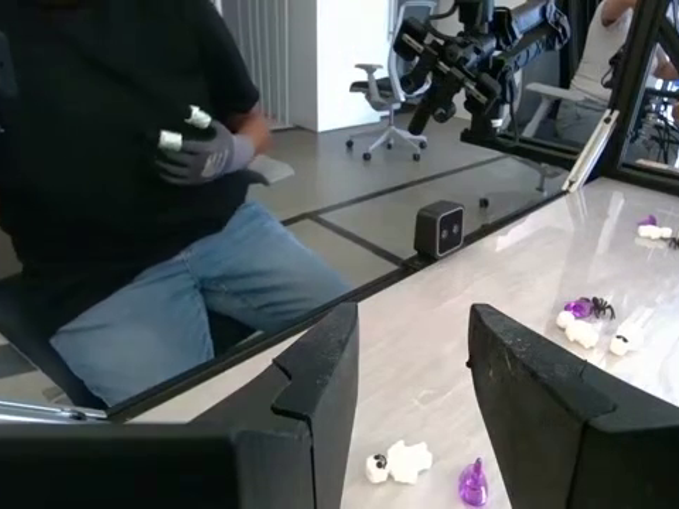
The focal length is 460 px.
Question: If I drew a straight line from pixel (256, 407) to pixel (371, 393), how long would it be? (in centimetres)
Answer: ~22.9 centimetres

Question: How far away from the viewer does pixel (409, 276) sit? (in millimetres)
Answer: ~424 millimetres

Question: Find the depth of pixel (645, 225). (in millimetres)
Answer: ~538 millimetres

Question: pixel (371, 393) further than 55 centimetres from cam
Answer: nope

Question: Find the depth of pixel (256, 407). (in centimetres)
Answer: ~6.2 centimetres

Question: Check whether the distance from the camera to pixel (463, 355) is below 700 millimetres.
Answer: yep

